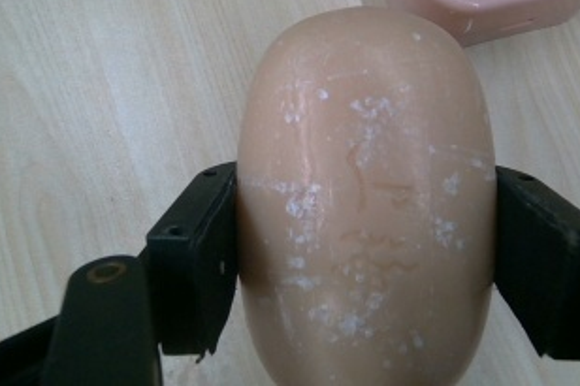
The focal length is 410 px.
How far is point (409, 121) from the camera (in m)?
0.070
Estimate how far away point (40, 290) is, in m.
0.152
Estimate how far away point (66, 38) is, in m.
0.162
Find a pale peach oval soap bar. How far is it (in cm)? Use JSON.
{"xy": [368, 187], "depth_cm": 6.9}
